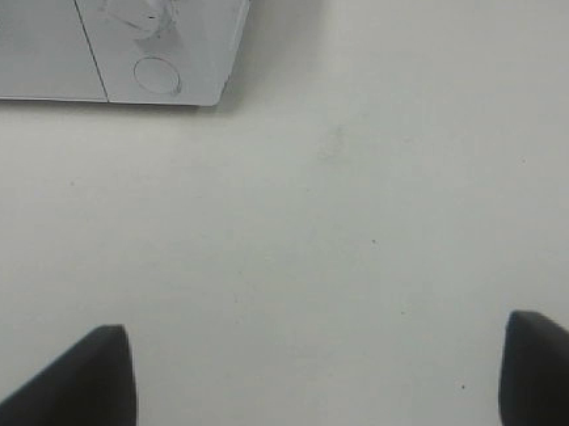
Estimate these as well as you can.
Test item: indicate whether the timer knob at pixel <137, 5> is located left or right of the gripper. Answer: left
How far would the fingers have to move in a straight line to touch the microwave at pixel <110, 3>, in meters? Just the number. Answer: 0.386
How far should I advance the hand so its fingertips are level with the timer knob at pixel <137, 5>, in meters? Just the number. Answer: 0.362
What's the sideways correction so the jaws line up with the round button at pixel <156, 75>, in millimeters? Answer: left by 108
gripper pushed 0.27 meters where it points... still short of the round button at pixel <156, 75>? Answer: Yep.
